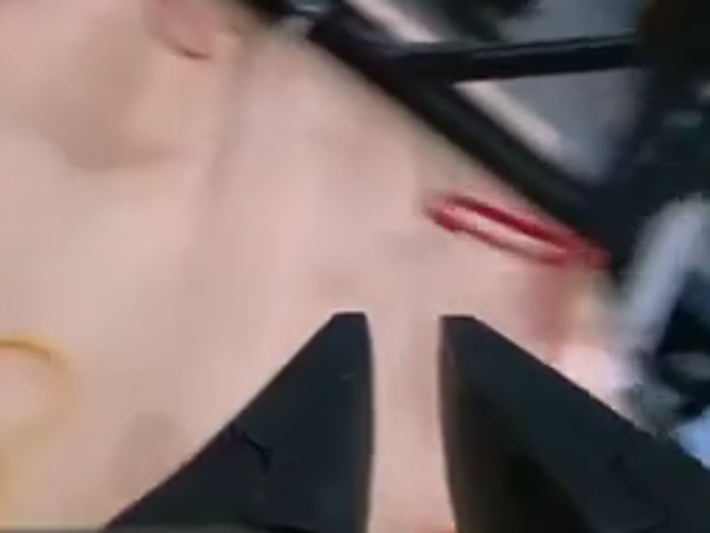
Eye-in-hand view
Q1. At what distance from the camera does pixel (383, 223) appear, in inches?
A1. Approximately 20.9 in.

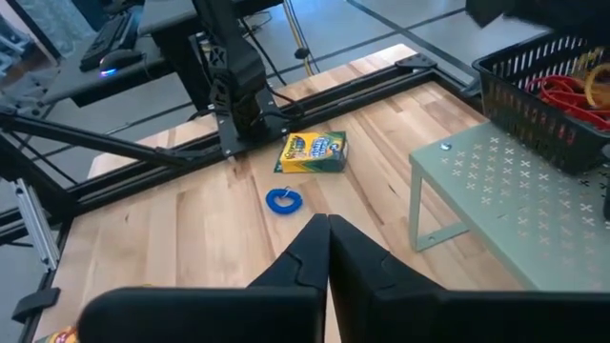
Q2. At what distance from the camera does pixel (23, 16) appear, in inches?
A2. Approximately 138.2 in.

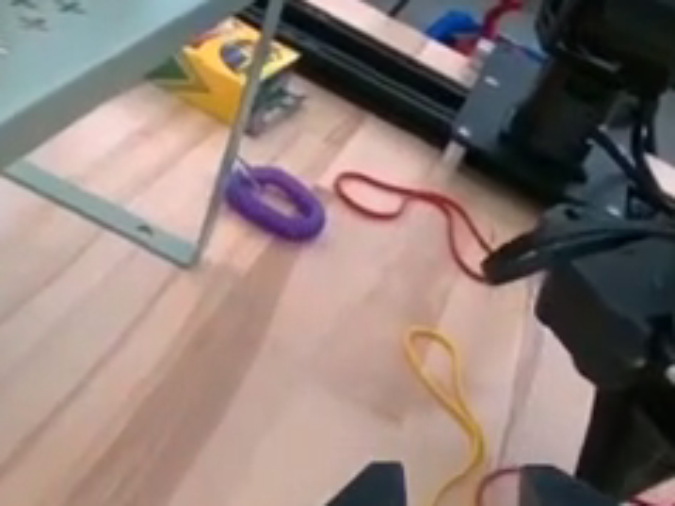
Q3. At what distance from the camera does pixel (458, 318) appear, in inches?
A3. Approximately 18.1 in.

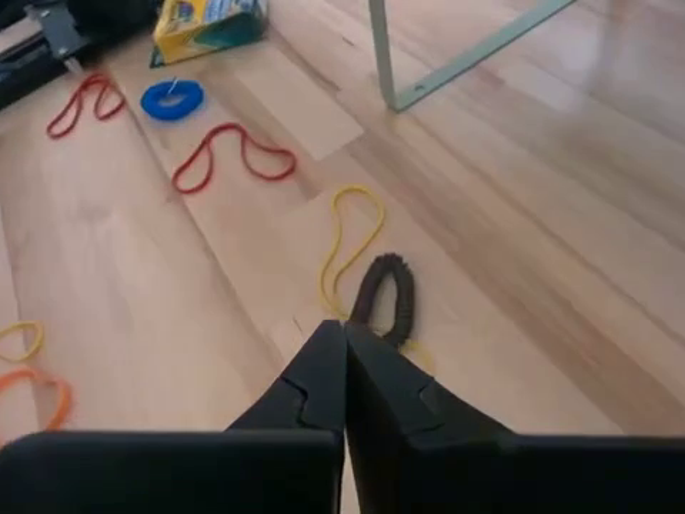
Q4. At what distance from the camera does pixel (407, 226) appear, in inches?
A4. Approximately 11.1 in.

